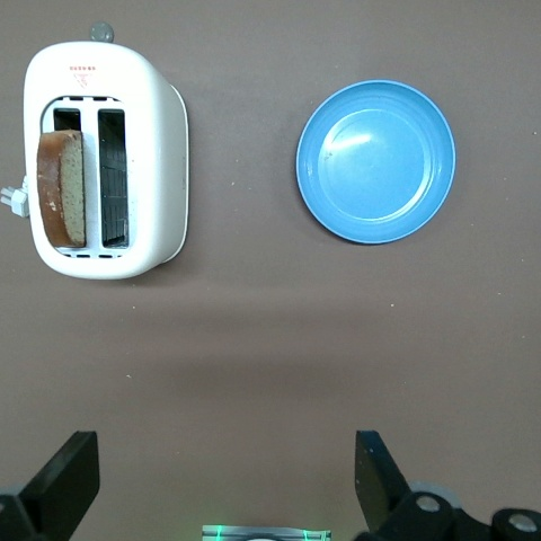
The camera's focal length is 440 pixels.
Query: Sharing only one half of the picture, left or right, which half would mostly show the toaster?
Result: left
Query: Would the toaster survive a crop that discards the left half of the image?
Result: no
